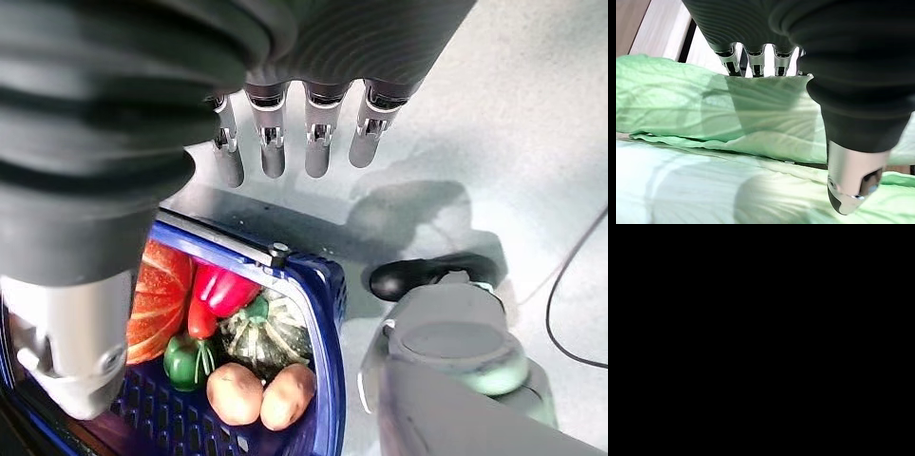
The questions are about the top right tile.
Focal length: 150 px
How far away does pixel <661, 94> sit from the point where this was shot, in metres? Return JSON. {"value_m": 0.151}
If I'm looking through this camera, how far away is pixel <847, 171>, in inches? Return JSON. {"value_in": 2.9}
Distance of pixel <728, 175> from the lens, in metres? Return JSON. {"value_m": 0.134}
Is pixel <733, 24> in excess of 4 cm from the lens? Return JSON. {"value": true}
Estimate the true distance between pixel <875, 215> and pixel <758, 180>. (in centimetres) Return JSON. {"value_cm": 10.5}
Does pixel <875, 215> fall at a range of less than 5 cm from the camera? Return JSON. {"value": false}
